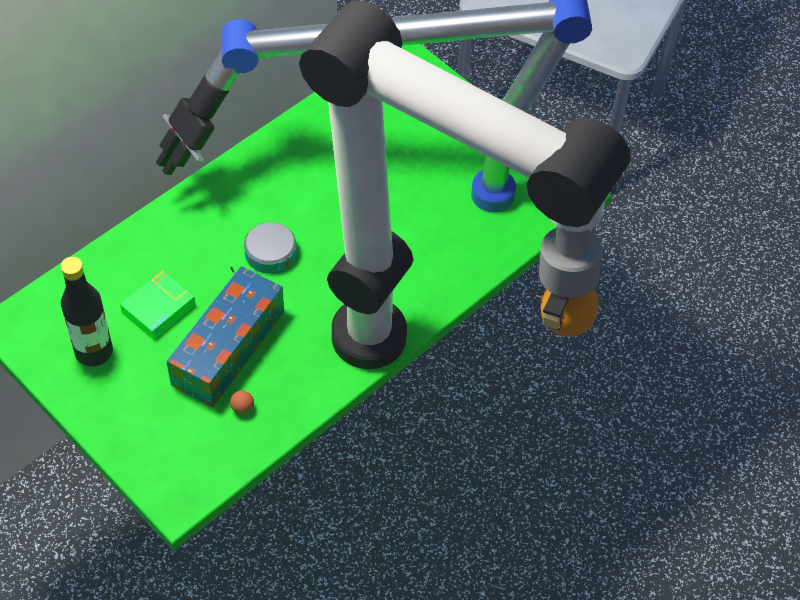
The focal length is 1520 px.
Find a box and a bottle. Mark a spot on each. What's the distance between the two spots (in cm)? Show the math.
Box: at (158, 305), depth ≈ 239.8 cm
Bottle: at (84, 316), depth ≈ 224.9 cm
Difference in the image plane ≈ 8.7 cm
Depth difference = 239.8 − 224.9 = 14.9 cm
Distance = √(difference in the image plane² + depth difference²) = √(8.7² + 14.9²) = 17.3 cm
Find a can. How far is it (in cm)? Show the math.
Location: (270, 247)
Edge pixels: (244, 248), (296, 248)
Apparent size = 296 − 244 = 52 px
True size ≈ 8.4 cm
Depth = focal length × true size ÷ apparent size = 1520 × 8.4 ÷ 52 = 245.5 cm
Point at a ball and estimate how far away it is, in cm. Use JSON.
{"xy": [242, 402], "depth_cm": 229.6}
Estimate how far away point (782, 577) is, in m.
3.116
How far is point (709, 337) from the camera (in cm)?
343.9
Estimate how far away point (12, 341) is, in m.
2.385
